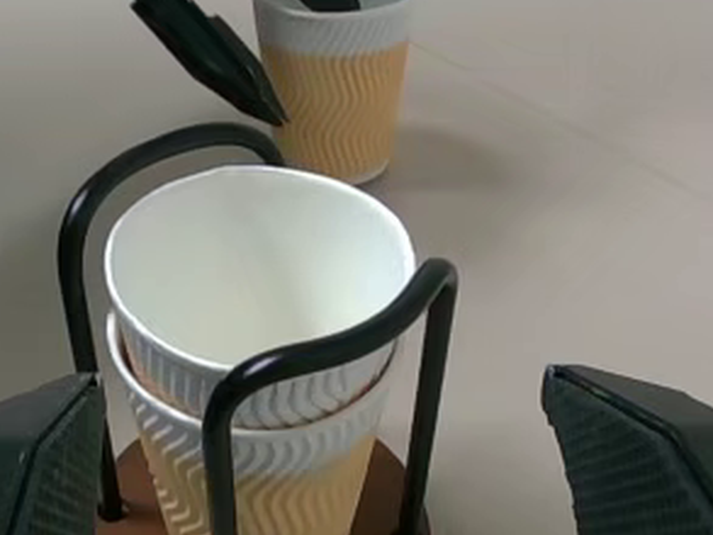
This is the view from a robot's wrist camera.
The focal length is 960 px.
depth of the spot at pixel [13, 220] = 40.3 cm
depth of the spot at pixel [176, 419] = 21.2 cm
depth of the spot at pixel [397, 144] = 45.8 cm
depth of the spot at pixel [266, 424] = 20.9 cm
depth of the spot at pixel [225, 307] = 25.3 cm
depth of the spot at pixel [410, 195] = 42.9 cm
